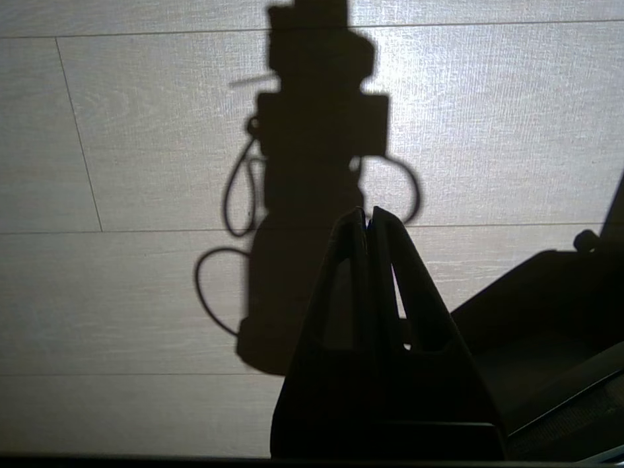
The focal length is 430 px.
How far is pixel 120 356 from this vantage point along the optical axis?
552 millimetres

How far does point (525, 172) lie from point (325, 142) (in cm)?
20.8

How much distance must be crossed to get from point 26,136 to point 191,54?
0.644ft

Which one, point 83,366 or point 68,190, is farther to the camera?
point 83,366

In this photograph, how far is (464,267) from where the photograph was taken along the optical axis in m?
0.476

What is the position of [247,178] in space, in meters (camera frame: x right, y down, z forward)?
(-0.067, -0.058, 0.453)

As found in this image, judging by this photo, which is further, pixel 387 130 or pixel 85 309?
pixel 85 309

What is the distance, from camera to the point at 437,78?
16.00 inches

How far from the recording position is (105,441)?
2.010 feet

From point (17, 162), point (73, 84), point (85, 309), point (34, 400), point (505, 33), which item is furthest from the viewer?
point (34, 400)

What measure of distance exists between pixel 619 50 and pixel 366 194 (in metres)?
0.269

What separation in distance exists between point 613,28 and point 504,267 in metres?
0.249

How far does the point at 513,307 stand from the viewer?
0.490 m

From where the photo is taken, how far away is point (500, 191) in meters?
0.443

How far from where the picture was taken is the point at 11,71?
0.429 meters

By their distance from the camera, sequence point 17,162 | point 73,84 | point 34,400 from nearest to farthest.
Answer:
point 73,84
point 17,162
point 34,400

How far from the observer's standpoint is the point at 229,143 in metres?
0.441

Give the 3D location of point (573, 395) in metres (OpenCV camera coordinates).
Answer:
(0.193, 0.119, 0.306)

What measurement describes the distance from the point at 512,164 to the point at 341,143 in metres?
0.177

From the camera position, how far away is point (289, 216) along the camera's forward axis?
46.6cm

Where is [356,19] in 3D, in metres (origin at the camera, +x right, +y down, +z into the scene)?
(0.041, -0.196, 0.393)

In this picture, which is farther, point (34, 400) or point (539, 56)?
point (34, 400)
